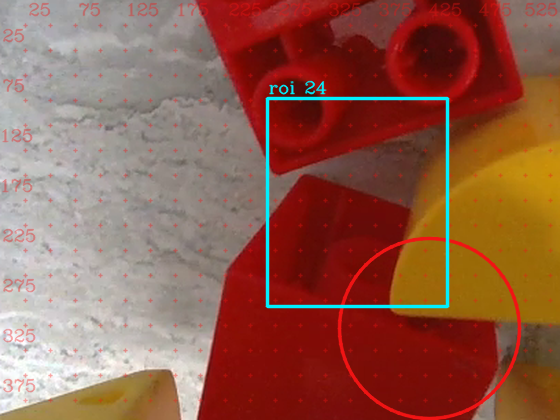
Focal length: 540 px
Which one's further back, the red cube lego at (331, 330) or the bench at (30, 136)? the bench
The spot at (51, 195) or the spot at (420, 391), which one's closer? the spot at (420, 391)
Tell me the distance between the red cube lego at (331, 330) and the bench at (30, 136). 7.2 cm
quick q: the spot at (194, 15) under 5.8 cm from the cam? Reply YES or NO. NO
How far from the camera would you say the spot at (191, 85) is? 8.8 cm
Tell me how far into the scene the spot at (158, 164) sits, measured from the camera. 9.6 cm
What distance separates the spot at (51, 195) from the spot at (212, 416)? 5.8 cm
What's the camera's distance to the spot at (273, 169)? 6.8 cm
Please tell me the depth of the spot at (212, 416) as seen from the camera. 7.1 cm
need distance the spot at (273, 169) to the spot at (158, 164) 3.5 cm
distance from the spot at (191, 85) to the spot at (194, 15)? 1.1 cm
